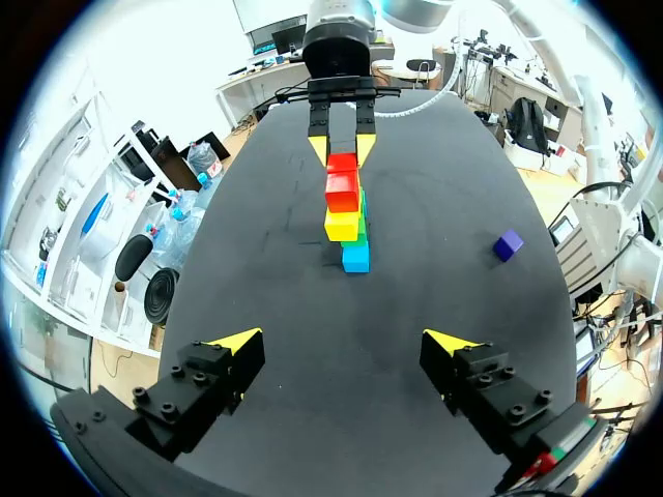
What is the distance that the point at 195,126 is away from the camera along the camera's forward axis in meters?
1.764

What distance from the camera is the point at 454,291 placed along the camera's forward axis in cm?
24.8

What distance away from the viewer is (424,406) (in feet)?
0.611

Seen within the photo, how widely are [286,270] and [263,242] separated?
2.78 inches

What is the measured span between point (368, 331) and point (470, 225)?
0.719ft

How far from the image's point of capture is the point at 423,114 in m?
0.476

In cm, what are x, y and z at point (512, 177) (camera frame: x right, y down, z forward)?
(35.1, -15.6, 32.7)

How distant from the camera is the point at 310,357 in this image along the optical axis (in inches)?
9.37

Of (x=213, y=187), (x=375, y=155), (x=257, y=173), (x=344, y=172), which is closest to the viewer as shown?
(x=344, y=172)

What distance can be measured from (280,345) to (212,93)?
9.970 feet

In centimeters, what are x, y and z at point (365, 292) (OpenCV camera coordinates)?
(3.0, 4.9, 27.0)

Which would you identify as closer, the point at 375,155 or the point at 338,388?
the point at 338,388

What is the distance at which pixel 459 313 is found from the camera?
23.3cm

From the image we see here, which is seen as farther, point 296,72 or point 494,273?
point 296,72

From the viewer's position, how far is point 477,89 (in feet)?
5.555

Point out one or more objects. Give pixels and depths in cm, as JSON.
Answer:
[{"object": "purple cube", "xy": [507, 245], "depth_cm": 23.4}]

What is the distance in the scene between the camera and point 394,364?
0.219 metres

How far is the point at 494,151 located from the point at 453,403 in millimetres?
527
